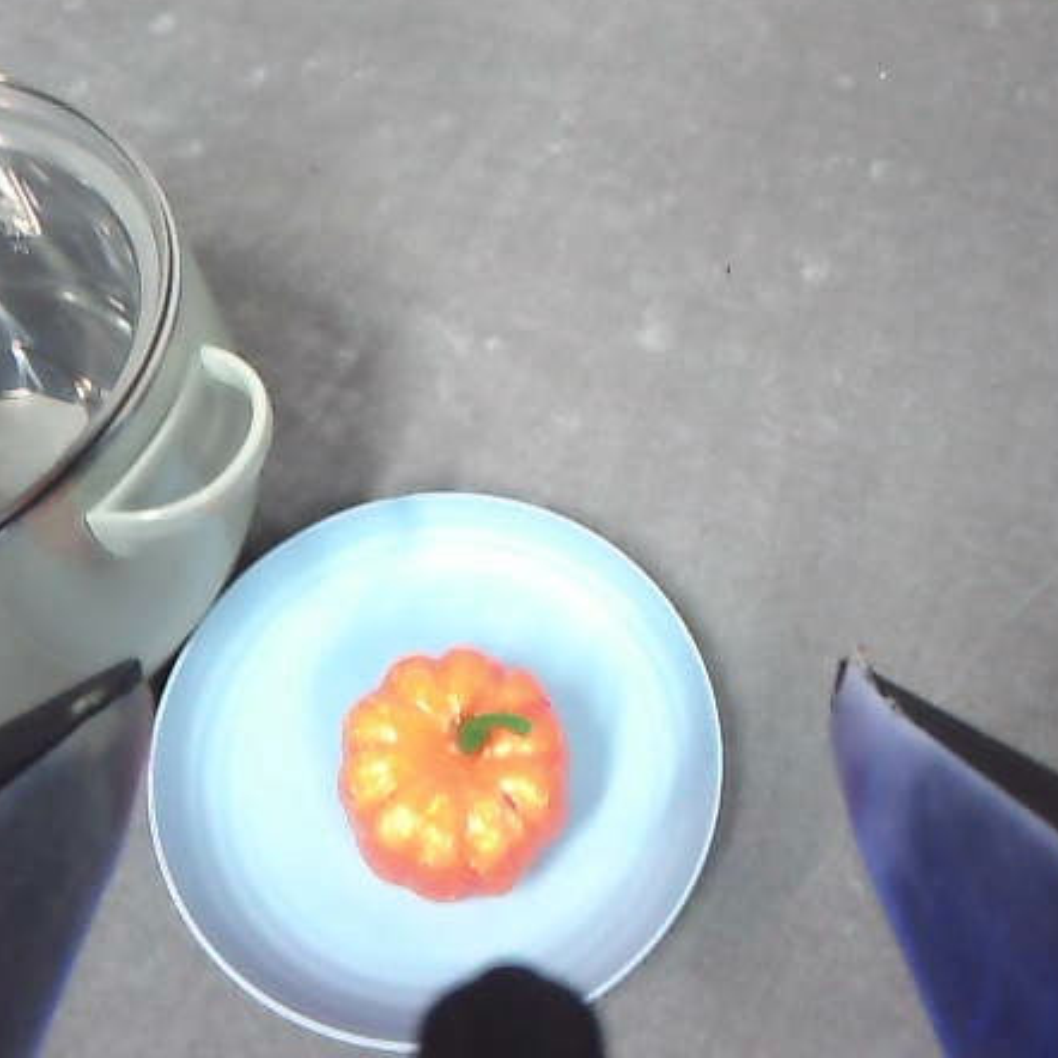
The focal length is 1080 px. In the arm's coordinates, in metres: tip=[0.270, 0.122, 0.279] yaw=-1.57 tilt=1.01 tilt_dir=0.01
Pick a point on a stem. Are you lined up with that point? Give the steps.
Stem: pixel (477, 728)
Where the gripper would land if lowered vertically: (484, 1052)
Offset right in the picture: about -0.004 m
Offset up in the picture: about 0.078 m
Picture right, in the arm's axes = (cos(yaw), sin(yaw)) = (cos(-1.57), sin(-1.57)) = (0.001, -1.000)
Picture up, in the arm's axes = (-sin(yaw), cos(yaw)) = (1.000, 0.001)
Move = offset right * picture right + offset up * picture up = -0.004 * (0.001, -1.000) + 0.078 * (1.000, 0.001) = (0.078, 0.004) m
New position = tip + move = (0.270, 0.122) + (0.078, 0.004) = (0.348, 0.126) m
Distance to move = sqrt(0.078^2 + 0.004^2) = 0.078 m
Lined up (within 0.02 m)? 0.078 >= 0.02, so no
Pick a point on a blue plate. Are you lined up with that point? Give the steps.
Blue plate: pixel (386, 580)
Where the gripper would land if lowered vertically: (484, 1052)
Offset right in the picture: about -0.042 m
Offset up in the picture: about 0.165 m
Picture right, in the arm's axes = (cos(yaw), sin(yaw)) = (cos(-1.57), sin(-1.57)) = (0.001, -1.000)
Picture up, in the arm's axes = (-sin(yaw), cos(yaw)) = (1.000, 0.001)
Move = offset right * picture right + offset up * picture up = -0.042 * (0.001, -1.000) + 0.165 * (1.000, 0.001) = (0.165, 0.042) m
New position = tip + move = (0.270, 0.122) + (0.165, 0.042) = (0.435, 0.164) m
Distance to move = sqrt(0.165^2 + 0.042^2) = 0.170 m
Lined up (within 0.02 m)? 0.170 >= 0.02, so no
